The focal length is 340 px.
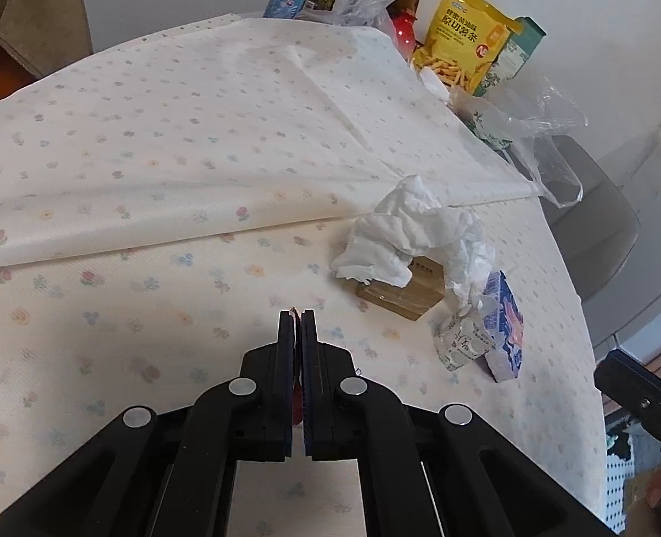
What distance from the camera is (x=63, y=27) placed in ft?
0.801

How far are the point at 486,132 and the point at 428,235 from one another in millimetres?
426

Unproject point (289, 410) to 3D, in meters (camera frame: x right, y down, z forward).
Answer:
(-0.009, 0.036, 0.078)

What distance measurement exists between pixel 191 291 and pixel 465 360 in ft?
0.542

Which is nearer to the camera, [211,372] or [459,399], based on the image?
[211,372]

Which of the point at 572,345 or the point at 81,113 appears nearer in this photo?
the point at 81,113

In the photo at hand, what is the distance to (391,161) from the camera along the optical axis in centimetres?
33.4

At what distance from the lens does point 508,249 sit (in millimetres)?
354

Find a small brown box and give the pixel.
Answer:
(403, 294)

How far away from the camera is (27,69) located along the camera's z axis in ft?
0.770

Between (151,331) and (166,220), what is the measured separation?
0.054m

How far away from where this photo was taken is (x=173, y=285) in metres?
0.151

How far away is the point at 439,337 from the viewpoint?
0.687 feet

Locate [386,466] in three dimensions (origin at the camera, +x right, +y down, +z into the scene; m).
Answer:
(0.012, 0.039, 0.058)

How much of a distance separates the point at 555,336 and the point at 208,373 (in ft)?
1.121

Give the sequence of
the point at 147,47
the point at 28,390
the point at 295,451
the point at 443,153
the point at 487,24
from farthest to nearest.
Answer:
the point at 487,24, the point at 443,153, the point at 147,47, the point at 295,451, the point at 28,390

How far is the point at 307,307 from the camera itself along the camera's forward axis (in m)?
0.182

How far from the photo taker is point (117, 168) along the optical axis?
0.555 feet
